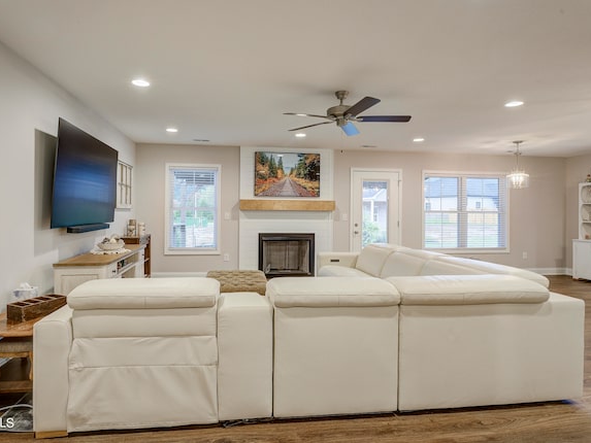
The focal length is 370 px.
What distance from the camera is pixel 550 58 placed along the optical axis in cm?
276

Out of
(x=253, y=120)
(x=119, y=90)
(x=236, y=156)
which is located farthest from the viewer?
(x=236, y=156)

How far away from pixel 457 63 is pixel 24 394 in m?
3.79

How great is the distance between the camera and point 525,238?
7.30m

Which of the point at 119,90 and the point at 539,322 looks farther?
the point at 119,90

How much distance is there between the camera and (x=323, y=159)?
6.61 metres

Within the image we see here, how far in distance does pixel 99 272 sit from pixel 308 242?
12.9ft

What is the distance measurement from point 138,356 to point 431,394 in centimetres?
157

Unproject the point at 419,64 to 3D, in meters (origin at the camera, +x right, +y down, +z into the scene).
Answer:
(0.97, -1.24, 2.92)

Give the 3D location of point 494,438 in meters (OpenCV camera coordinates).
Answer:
(1.00, 1.09, 1.87)

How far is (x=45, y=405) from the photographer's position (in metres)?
1.76

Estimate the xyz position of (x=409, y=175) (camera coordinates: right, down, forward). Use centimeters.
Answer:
(214, -86, 696)

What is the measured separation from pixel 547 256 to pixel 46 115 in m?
8.43

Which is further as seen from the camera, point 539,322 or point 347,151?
point 347,151

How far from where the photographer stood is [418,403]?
2054 millimetres

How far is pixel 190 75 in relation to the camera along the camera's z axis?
10.3 ft

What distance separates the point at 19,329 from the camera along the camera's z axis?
6.99ft

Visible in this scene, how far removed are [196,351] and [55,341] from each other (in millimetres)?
664

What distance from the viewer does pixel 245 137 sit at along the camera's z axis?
5645 millimetres

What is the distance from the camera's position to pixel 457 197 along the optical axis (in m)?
7.17

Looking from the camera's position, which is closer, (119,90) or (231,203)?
(119,90)

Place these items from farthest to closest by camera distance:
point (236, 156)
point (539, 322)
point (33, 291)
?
point (236, 156) → point (33, 291) → point (539, 322)

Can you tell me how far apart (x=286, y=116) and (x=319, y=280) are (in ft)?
9.42
